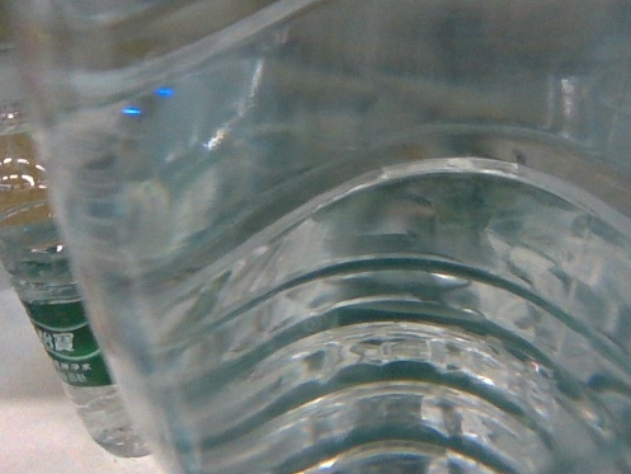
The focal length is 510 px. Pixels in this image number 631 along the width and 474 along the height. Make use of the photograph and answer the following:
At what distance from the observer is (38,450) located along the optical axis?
32.6 cm

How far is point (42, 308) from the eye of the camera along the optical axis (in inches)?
9.93

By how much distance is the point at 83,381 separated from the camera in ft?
0.899

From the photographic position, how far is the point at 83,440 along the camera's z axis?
32.7 cm

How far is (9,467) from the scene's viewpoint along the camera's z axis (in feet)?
1.043

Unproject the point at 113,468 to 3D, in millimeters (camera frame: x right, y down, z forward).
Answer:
(-118, 136, 304)

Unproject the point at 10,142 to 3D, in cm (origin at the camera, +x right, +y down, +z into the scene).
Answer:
(-13.4, -4.2, 23.3)

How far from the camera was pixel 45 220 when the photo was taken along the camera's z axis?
0.235 m

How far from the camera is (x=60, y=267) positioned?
24.2cm

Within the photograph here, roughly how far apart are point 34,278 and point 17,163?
54 mm

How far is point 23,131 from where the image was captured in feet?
0.733

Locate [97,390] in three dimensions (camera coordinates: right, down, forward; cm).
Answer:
(-11.6, 8.2, 27.7)

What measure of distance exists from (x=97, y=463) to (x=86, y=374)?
0.245 feet

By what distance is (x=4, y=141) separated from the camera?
23.4 cm
